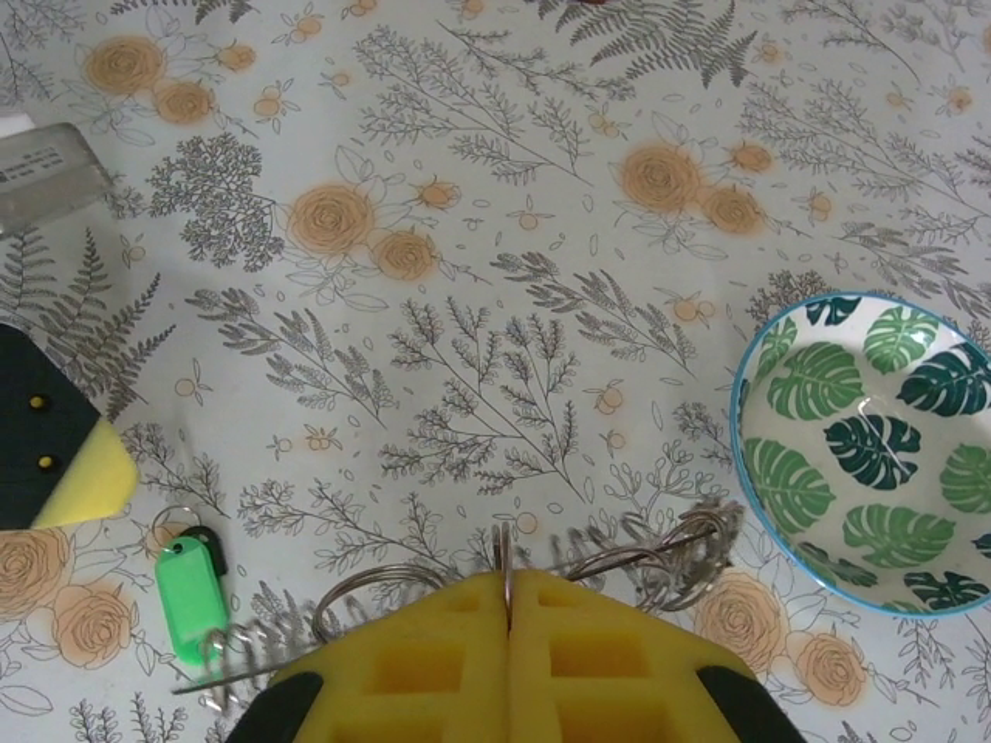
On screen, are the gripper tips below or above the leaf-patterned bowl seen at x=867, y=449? In the picture, the gripper tips are below the leaf-patterned bowl seen at x=867, y=449.
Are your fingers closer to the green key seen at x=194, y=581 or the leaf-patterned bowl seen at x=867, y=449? Go with the green key.
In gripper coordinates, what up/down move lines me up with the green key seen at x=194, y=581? The TCP, moving up or down in the gripper's frame to center on the green key seen at x=194, y=581, needs to go 10.0 cm down.
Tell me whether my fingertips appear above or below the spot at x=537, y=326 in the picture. In the picture, the fingertips are below the spot at x=537, y=326.
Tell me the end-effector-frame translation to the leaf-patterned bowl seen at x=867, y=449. Move 16.5 cm to the right, 7.4 cm down and 15.8 cm forward.
